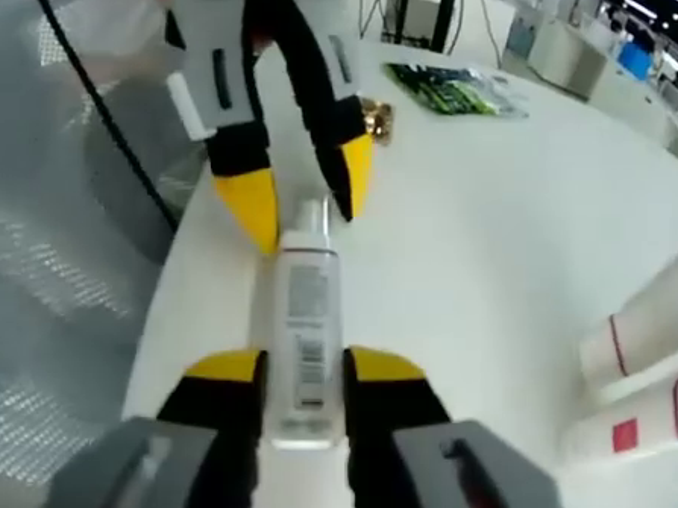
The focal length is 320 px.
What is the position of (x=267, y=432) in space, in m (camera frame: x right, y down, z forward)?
(-0.022, 0.063, 0.096)

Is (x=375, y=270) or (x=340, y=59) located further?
(x=375, y=270)

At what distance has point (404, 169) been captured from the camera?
0.224m

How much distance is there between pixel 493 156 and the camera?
0.831ft

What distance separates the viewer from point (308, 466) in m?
0.114

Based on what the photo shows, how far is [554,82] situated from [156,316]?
3917 mm

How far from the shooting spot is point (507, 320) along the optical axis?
16.6 cm

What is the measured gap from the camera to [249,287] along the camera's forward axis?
0.512 feet

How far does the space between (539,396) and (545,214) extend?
5.83 inches

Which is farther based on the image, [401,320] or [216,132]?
[401,320]

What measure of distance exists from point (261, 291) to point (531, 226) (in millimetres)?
198

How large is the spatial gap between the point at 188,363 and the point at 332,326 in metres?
0.070

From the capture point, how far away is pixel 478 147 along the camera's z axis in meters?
0.257

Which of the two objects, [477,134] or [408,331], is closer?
[408,331]

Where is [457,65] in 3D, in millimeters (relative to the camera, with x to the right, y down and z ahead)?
(179, -259, 375)

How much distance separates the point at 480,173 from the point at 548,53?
11.766ft

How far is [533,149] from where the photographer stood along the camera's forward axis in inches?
10.89

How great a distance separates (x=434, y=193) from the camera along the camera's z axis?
0.702 feet

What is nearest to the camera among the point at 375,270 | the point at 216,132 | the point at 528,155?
the point at 216,132

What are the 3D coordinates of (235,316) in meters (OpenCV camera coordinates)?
(-0.049, 0.031, 0.146)

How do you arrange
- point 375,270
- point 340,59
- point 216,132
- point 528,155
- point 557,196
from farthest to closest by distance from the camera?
point 528,155, point 557,196, point 375,270, point 340,59, point 216,132

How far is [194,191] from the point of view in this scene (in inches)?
7.24

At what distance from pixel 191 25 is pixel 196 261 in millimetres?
118
